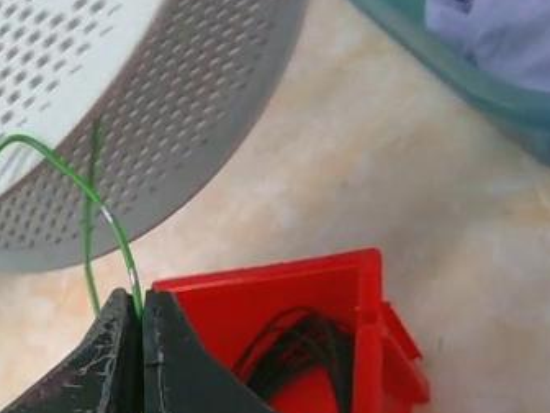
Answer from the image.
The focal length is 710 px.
<question>Depth comparison between the surface at column 128, row 384 and the surface at column 349, row 272: which is farther?</question>
<answer>surface at column 349, row 272</answer>
<question>In terms of distance from the camera, does the surface at column 259, row 100 exceed the surface at column 157, row 15?</question>
<answer>Yes</answer>
<question>Could you work out the distance between the surface at column 203, row 353 and the surface at column 128, row 384 in cm?</question>
<answer>1.4</answer>
<question>What distance separates the surface at column 473, row 189 from the camera in cm?</question>
<answer>41.6</answer>
